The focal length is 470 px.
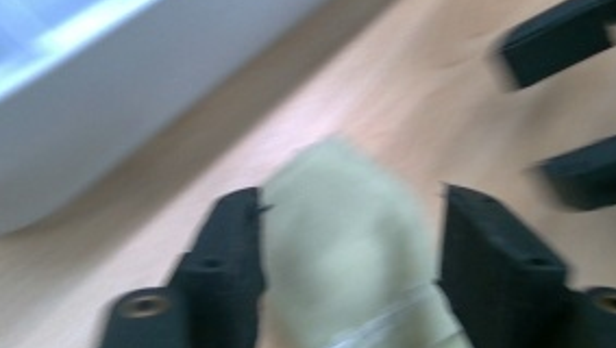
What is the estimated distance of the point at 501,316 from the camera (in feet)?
0.249

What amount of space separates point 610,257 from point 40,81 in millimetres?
229

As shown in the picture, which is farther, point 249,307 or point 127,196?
point 127,196

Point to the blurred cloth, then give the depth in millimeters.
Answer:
(355,286), 153 millimeters

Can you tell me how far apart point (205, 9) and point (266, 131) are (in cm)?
6.6

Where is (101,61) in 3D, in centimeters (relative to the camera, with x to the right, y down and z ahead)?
(-5.3, -2.8, 12.1)

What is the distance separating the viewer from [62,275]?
160mm

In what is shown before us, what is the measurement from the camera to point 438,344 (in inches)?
6.27

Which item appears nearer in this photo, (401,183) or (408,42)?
(401,183)

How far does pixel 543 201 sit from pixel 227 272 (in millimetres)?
184

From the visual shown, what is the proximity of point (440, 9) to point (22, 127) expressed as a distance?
207 mm

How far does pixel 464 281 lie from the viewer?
91 millimetres

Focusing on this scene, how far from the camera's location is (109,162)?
0.169 meters

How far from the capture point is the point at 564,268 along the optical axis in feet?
0.235

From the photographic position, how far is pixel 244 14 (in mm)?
168

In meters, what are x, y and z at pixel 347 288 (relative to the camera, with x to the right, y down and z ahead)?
(0.013, 0.037, 0.153)

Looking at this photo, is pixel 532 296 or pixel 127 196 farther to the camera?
pixel 127 196

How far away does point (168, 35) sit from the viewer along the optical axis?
13.8 centimetres
